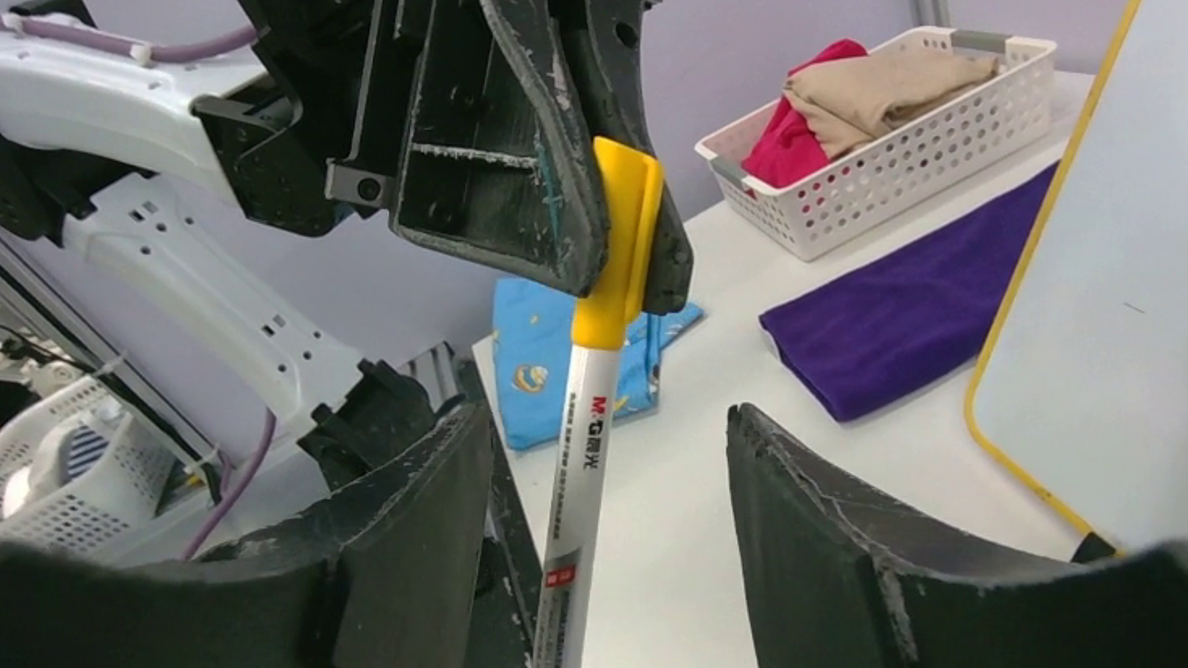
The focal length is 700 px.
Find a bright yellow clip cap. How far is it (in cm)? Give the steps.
Location: (631, 171)
Edge pixels: (607, 348), (630, 147)
Size in pixels = √((630 - 607)² + (348 - 147)²) = 202 px
Actual size ≈ 3.9 cm
Depth = focal length × actual size / size in pixels = 700 × 3.9 / 202 = 13.5 cm
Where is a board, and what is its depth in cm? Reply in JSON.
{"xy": [1136, 399], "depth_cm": 31.5}
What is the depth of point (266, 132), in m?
0.284
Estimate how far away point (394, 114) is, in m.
0.191
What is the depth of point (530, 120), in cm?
15.9
